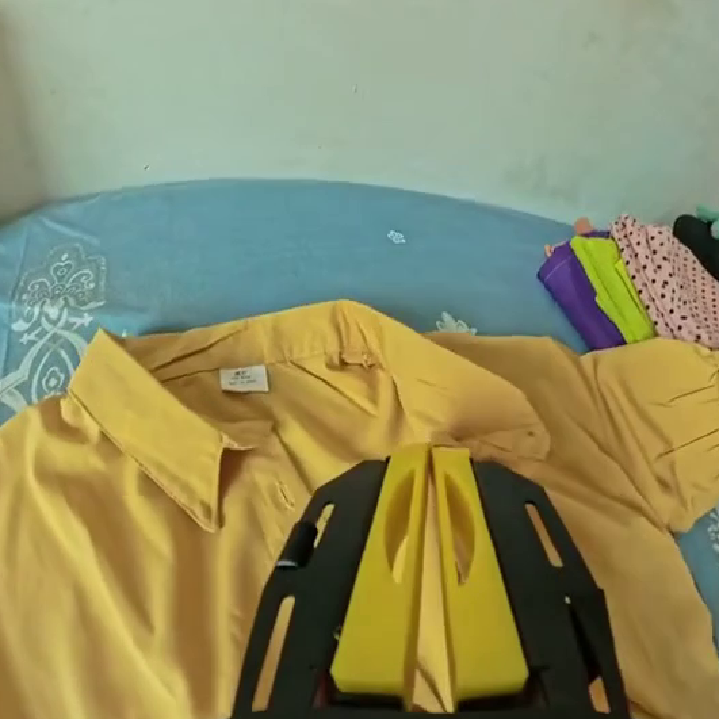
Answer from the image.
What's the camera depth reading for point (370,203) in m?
0.553

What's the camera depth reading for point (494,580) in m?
0.066

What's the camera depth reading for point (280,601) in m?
0.068

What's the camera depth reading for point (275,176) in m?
0.547

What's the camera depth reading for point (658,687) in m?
0.185

